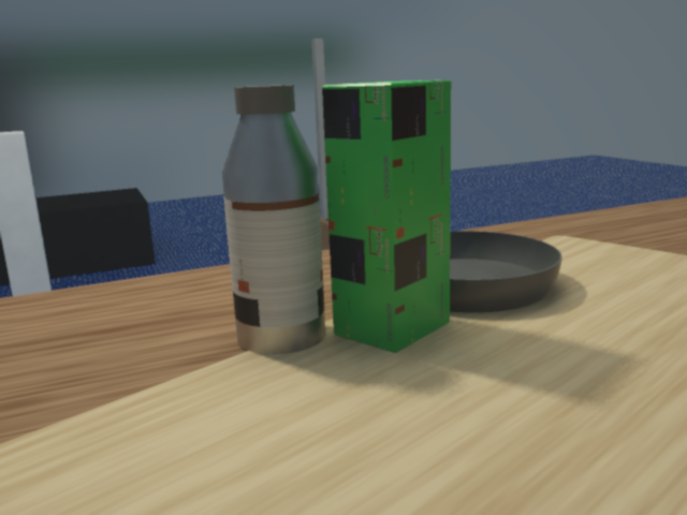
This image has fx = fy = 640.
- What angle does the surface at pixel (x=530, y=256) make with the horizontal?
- 72°
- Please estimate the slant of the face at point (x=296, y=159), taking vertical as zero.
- 24°
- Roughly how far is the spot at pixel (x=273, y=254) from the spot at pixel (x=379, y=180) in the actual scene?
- 6 centimeters
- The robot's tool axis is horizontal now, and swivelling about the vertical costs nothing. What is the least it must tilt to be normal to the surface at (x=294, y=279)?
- 0°
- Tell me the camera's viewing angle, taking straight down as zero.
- 74°
